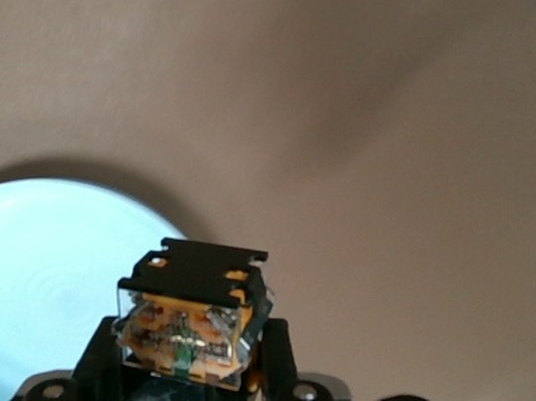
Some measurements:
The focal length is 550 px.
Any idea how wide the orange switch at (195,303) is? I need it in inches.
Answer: 1.5 in
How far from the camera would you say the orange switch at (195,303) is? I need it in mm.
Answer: 126 mm
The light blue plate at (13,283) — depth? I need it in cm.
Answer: 31.5 cm
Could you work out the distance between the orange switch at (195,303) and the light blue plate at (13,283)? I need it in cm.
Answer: 22.6 cm
